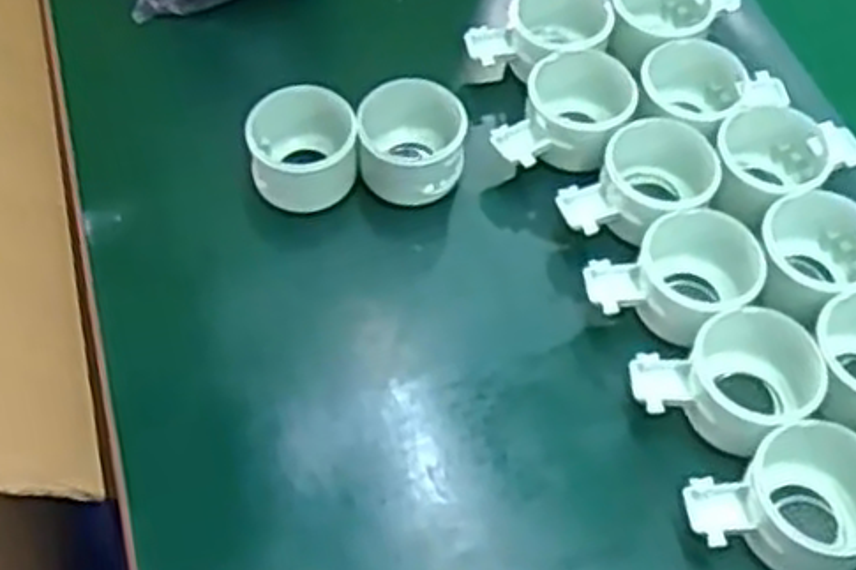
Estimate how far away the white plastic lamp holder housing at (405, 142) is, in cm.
65.8
